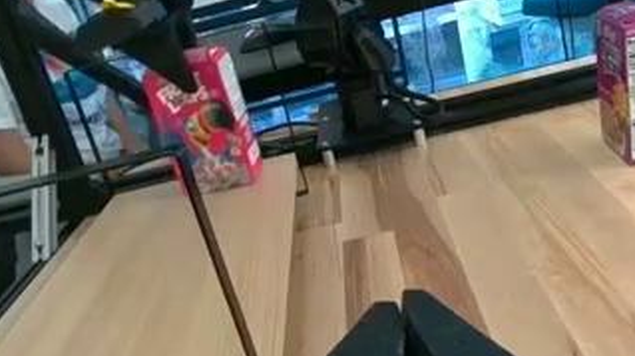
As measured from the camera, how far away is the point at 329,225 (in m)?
0.593

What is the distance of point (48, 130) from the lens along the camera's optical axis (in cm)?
75.8

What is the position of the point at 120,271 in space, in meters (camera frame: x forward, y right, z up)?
(0.512, -0.155, -0.074)

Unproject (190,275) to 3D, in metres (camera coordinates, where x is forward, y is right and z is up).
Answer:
(0.475, -0.093, -0.072)

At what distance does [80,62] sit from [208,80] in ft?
0.758

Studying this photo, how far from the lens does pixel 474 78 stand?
0.931 meters

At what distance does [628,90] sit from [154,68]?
1.307 feet

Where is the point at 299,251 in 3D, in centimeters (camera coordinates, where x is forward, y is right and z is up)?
(56.0, -1.5, -6.4)

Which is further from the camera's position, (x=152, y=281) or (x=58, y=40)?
(x=58, y=40)

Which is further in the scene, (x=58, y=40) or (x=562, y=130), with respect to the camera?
(x=58, y=40)

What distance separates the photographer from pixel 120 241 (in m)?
0.573

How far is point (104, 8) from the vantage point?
48.1cm

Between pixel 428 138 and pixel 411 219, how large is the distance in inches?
8.28

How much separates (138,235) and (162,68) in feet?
0.487

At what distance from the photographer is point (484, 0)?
1.177 m

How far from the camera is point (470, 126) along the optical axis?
75.0 cm

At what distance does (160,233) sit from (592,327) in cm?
36.3

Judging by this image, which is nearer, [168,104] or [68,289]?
[68,289]

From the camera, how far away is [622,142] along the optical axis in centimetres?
56.2

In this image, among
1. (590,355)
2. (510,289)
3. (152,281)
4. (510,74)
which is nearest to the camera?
(590,355)

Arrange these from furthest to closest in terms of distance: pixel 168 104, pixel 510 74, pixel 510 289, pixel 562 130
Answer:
1. pixel 510 74
2. pixel 562 130
3. pixel 168 104
4. pixel 510 289

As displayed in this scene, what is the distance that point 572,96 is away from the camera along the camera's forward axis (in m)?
0.747

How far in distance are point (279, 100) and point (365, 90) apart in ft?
1.316
